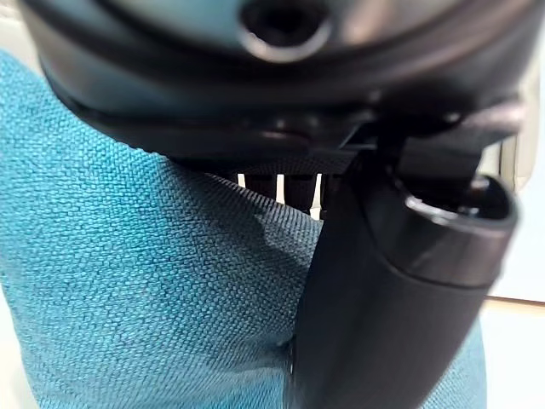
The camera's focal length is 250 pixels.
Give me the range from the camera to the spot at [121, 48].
4.4 centimeters.

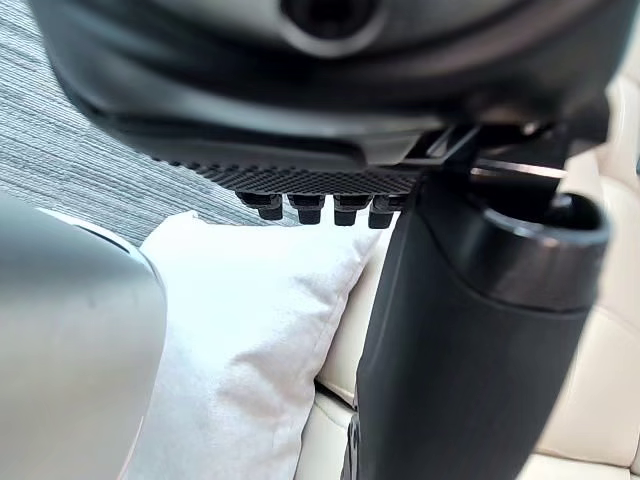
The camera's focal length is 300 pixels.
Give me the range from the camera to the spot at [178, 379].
27.4 centimeters.

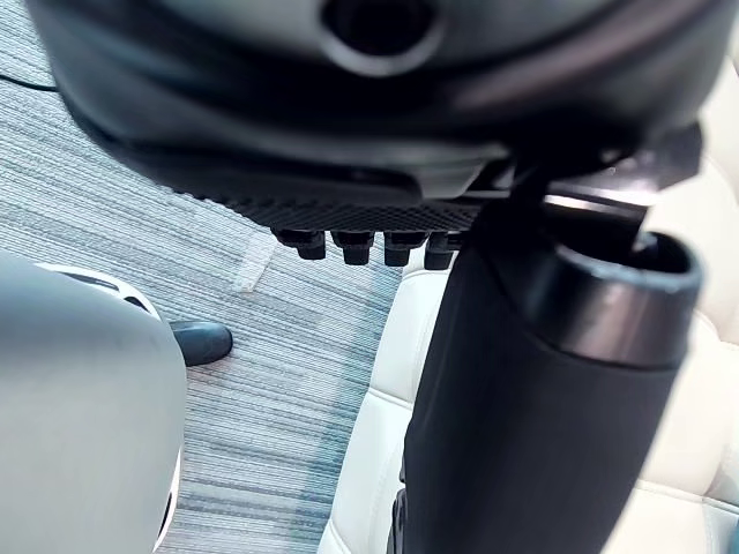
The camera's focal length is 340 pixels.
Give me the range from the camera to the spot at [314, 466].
61.0 centimeters.

